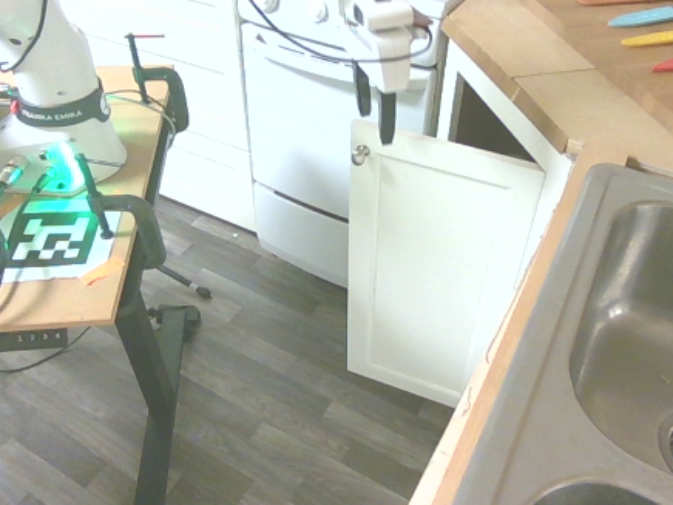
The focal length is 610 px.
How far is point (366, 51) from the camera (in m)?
0.813
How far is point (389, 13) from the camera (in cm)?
73.9
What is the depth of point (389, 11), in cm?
74.1
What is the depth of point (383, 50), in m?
0.749
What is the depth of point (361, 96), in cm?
92.4
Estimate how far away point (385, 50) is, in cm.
75.0
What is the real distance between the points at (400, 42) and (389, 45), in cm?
1.5
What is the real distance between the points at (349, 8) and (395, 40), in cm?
7.9
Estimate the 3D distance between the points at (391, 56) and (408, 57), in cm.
2.3
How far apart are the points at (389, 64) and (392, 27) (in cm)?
4.6
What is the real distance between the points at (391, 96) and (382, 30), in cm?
10.4
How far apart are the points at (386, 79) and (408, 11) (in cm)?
8.6
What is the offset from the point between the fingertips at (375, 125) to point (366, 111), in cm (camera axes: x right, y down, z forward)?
-1.4, -2.4, 3.0
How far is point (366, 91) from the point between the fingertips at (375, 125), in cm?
5.6
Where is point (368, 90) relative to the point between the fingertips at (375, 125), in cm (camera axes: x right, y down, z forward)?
-1.2, -5.5, 1.2
